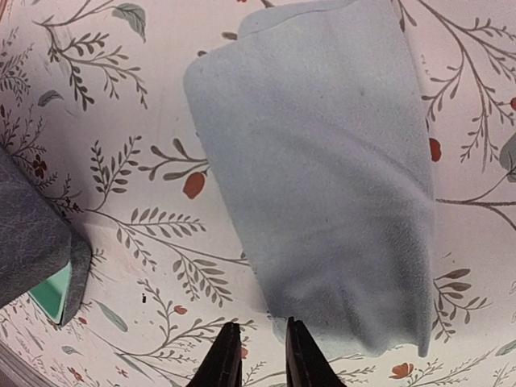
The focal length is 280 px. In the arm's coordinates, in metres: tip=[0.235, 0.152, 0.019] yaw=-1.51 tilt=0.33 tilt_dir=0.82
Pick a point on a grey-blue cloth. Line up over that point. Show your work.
Grey-blue cloth: at (307, 110)
Spot straight below the gripper: (269, 313)
Offset right in the picture ~ 0.014 m
Offset up in the picture ~ 0.078 m
Picture right, in the arm's axes = (cos(yaw), sin(yaw)) = (cos(-1.51), sin(-1.51)) = (0.061, -0.998)
Picture up, in the arm's axes = (-sin(yaw), cos(yaw)) = (0.998, 0.061)
Move = offset right * picture right + offset up * picture up = 0.014 * (0.061, -0.998) + 0.078 * (0.998, 0.061) = (0.079, -0.009) m
Target = tip + move = (0.235, 0.152) + (0.079, -0.009) = (0.314, 0.143) m
Distance to move = sqrt(0.079**2 + (-0.009)**2) = 0.080 m
Lined up already (within 0.02 m)? 0.080 >= 0.02, so no
